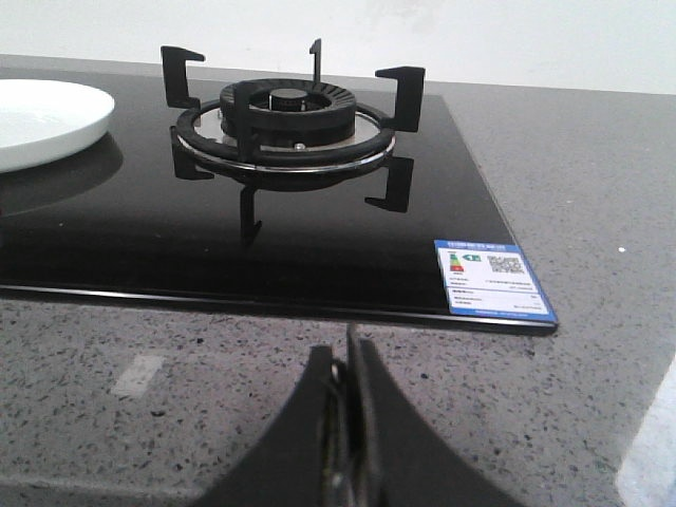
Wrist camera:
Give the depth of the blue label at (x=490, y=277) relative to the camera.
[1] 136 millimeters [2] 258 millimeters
2
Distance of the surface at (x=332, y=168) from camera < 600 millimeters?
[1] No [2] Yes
2
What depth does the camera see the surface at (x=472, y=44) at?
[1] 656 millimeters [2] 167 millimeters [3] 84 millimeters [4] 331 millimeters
1
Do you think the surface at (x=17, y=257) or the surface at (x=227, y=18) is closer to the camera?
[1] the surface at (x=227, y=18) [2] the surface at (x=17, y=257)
2
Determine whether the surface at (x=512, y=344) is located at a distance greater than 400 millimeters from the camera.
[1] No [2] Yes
1
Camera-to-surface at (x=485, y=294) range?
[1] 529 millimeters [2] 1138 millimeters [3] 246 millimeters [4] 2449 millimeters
3
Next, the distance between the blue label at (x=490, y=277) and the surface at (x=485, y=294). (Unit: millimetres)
16 millimeters
